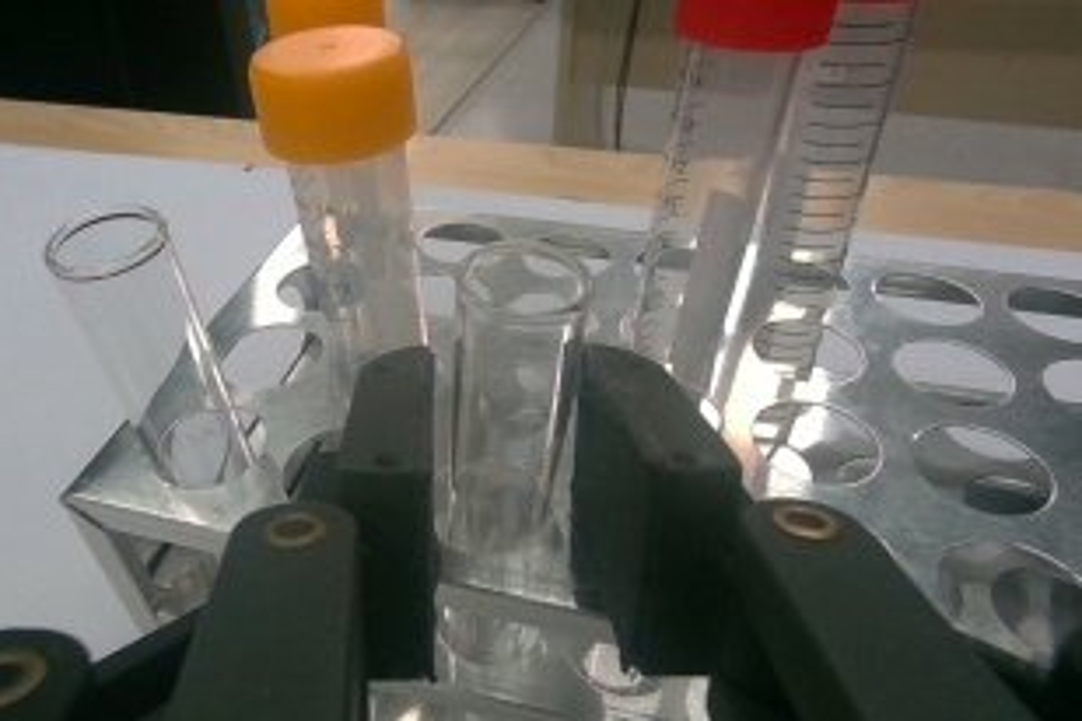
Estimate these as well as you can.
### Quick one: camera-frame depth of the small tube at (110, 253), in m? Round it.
I'd estimate 0.10 meters.

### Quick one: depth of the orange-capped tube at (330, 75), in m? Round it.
I'd estimate 0.09 meters.

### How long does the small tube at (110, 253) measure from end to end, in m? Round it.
About 0.04 meters.

